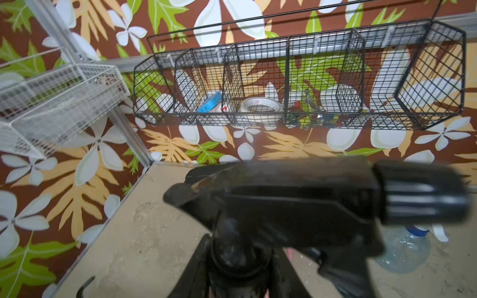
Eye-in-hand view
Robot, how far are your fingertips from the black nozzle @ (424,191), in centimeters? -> 8.1 centimeters
